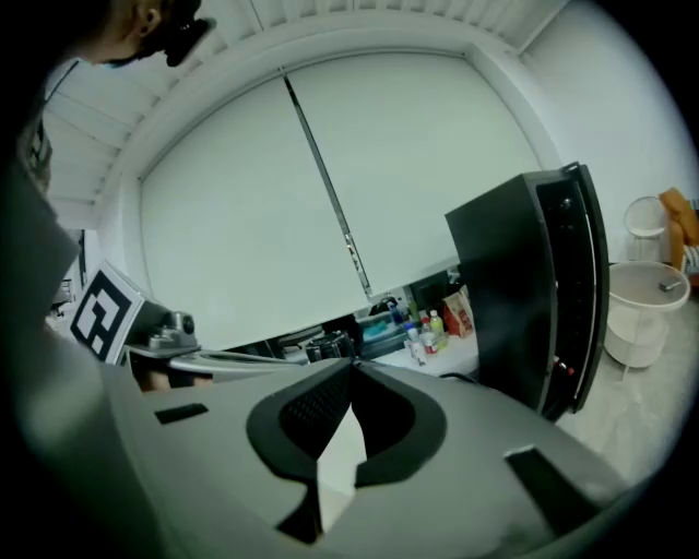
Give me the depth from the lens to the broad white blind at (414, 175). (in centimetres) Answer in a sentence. The broad white blind at (414, 175) is at a depth of 76.4 centimetres.
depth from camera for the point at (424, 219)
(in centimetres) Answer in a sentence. The camera sees the point at (424, 219) at a depth of 78.6 centimetres.
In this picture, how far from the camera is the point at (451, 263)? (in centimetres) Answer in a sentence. The point at (451, 263) appears at a camera distance of 80.0 centimetres.
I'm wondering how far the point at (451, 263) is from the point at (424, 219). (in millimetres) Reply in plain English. Straight-line distance, the point at (424, 219) to the point at (451, 263): 275 millimetres.
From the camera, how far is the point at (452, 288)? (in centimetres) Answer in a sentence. From the lens, the point at (452, 288) is about 109.9 centimetres away.
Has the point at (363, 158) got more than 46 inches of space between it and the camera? no
